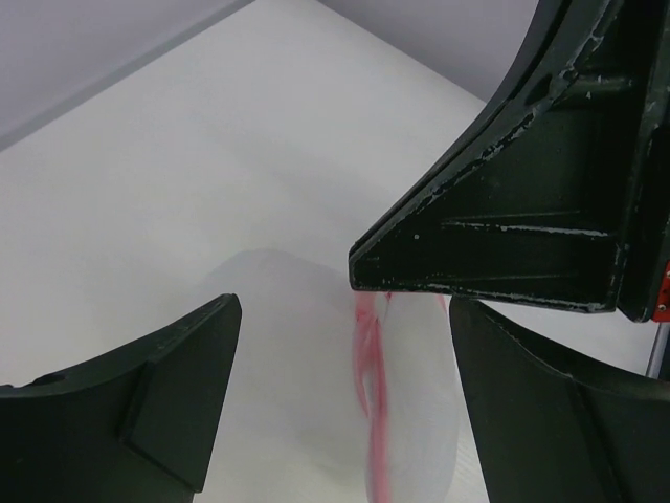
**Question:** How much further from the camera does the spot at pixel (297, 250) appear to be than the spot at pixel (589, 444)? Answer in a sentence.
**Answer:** The distance from the camera to the spot at pixel (297, 250) minus the distance to the spot at pixel (589, 444) comes out to 374 millimetres.

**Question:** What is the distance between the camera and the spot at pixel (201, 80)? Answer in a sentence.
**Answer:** The picture puts the spot at pixel (201, 80) at a depth of 531 millimetres.

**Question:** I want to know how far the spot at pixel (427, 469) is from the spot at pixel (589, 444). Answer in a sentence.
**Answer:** The estimated distance from the spot at pixel (589, 444) to the spot at pixel (427, 469) is 337 millimetres.

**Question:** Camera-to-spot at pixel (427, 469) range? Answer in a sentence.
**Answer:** The camera is separated from the spot at pixel (427, 469) by 357 millimetres.

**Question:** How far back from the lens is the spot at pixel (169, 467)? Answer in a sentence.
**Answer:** Looking through the camera, the spot at pixel (169, 467) is about 91 millimetres away.

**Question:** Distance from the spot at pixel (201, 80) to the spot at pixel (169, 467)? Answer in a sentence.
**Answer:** The distance separating the spot at pixel (169, 467) and the spot at pixel (201, 80) is roughly 537 millimetres.

